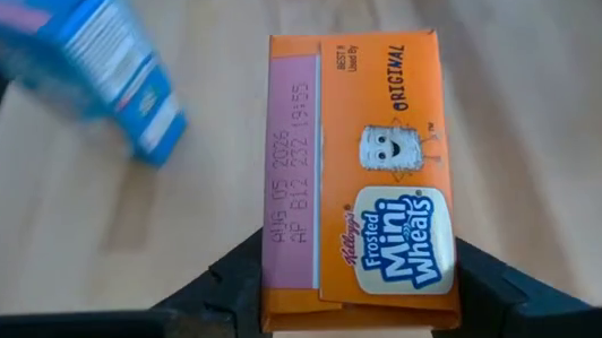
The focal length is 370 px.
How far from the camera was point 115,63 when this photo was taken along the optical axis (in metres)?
0.20

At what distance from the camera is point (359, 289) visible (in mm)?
75

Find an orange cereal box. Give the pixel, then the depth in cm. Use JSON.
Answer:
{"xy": [351, 231], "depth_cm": 7.8}

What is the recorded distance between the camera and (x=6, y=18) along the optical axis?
0.17 metres

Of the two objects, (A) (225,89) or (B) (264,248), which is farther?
(A) (225,89)

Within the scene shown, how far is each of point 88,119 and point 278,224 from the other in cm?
19.9

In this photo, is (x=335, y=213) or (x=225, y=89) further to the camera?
(x=225, y=89)

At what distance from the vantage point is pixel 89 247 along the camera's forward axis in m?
0.24

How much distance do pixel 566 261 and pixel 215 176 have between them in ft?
0.78

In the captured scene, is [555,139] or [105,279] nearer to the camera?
[105,279]

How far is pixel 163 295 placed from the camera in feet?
0.75

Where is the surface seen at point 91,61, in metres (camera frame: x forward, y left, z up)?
(0.180, 0.101, 0.052)

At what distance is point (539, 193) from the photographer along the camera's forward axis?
0.805 ft

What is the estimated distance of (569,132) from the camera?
265mm

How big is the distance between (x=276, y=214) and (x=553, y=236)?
0.23m

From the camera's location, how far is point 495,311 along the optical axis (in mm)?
63

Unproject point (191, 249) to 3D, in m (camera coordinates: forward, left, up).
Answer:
(0.240, 0.071, -0.052)

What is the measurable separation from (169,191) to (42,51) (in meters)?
0.12
